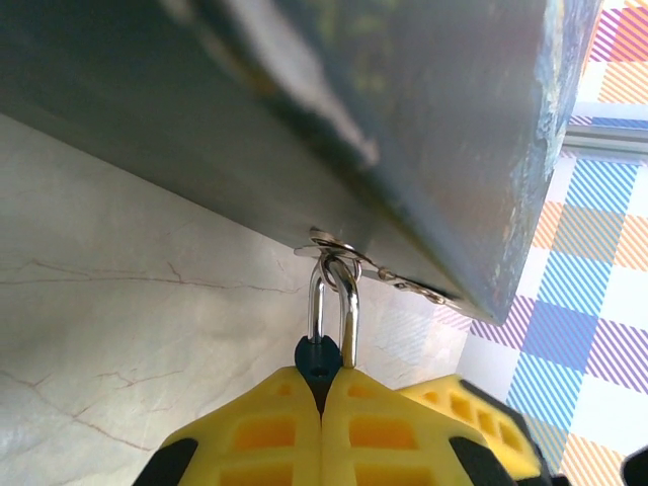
> At what distance from the camera does the surface at (255, 416) appear (mm)? Answer in JSON.
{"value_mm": 70}
> Estimate the camera's range to the surface at (73, 213). Give it in mm. Answer in JSON.
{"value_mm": 80}
> For this image, determine the depth of the surface at (290, 453). Give it in mm. Answer in JSON.
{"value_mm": 59}
> What is the direct line distance between the surface at (290, 453) and the surface at (610, 282) (mm)? Answer in JSON.
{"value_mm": 721}
> depth from camera for the surface at (42, 303)
Give it in mm. Answer in JSON.
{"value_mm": 79}
> With the surface at (232, 302) as zero, what's the depth of the surface at (610, 282) (mm)? Answer in JSON.
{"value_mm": 485}
> Estimate depth: the surface at (223, 281). Give it in mm. Answer in JSON.
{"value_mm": 123}
